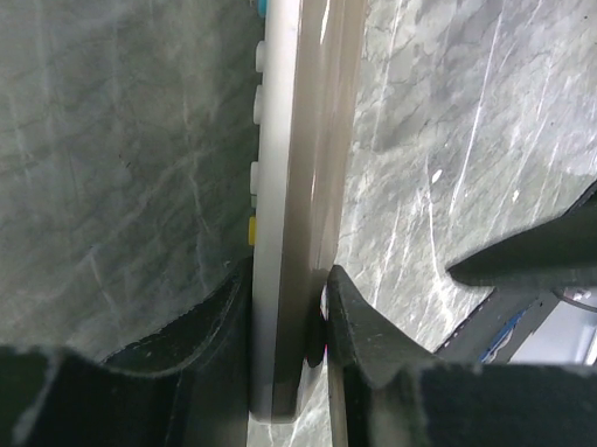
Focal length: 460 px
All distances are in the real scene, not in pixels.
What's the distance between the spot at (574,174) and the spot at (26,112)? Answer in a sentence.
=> I get 15.3 in.
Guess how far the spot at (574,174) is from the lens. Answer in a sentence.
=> That's 14.3 in.
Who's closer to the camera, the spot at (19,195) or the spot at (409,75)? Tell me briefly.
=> the spot at (19,195)
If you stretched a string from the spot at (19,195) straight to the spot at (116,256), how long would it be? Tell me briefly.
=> About 1.1 in, straight-line.
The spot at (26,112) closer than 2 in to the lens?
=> No.
